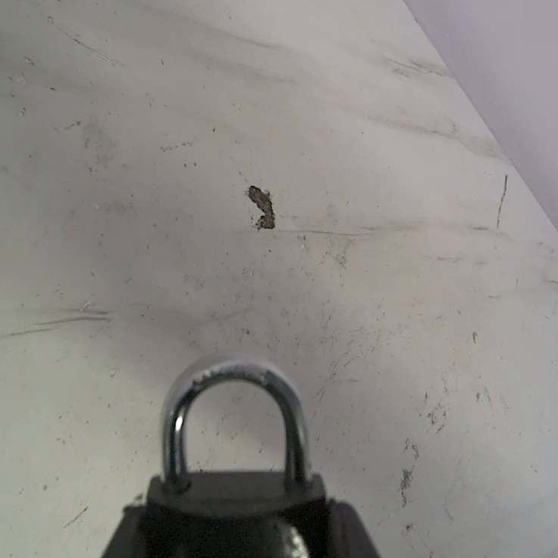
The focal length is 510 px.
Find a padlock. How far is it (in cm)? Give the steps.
Pixel: (236, 530)
Opposite edges: (146, 511), (328, 511)
Size in the image = 328 - 146 = 182 px
True size ≈ 3.1 cm
Distance = focal length · true size / size in the image = 510 · 3.1 / 182 = 8.7 cm
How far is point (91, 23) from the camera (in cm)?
28.6
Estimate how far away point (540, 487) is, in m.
0.587
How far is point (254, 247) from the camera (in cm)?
34.6
